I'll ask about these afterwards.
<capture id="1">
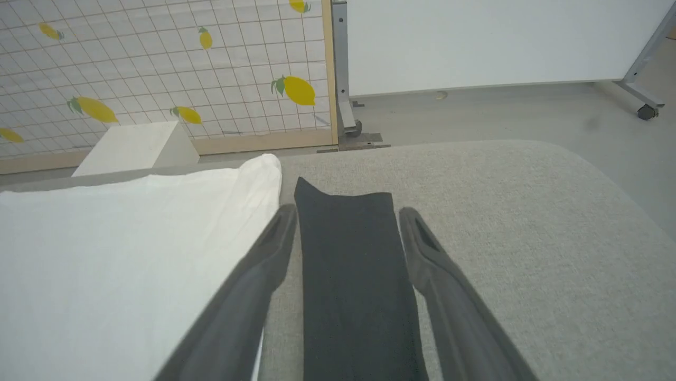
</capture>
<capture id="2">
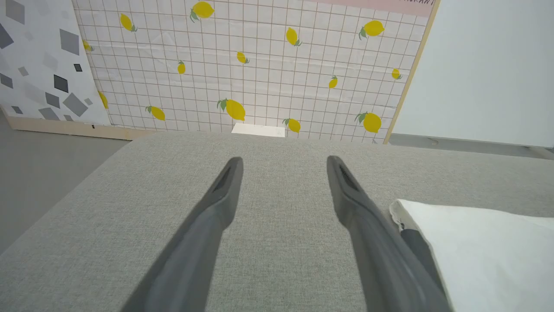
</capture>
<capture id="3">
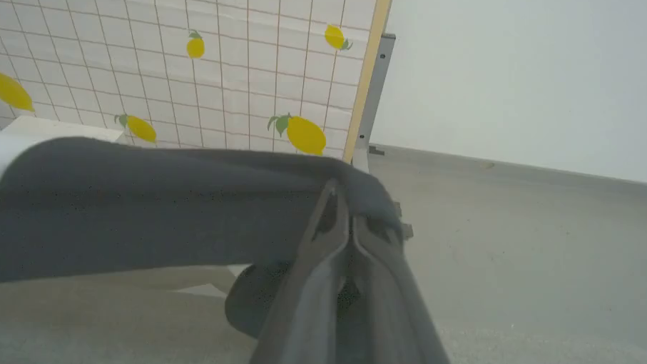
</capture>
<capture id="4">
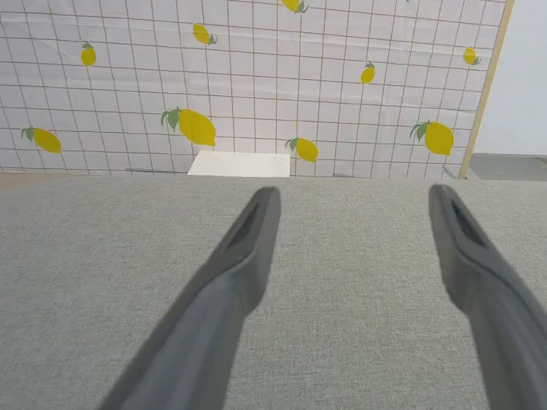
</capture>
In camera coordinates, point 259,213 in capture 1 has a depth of 10 in.
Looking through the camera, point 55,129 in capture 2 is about 39 in away.
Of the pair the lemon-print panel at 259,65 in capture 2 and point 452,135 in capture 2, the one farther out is point 452,135 in capture 2.
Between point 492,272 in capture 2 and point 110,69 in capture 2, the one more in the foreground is point 492,272 in capture 2.
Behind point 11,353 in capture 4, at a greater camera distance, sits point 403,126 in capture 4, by 25 in.
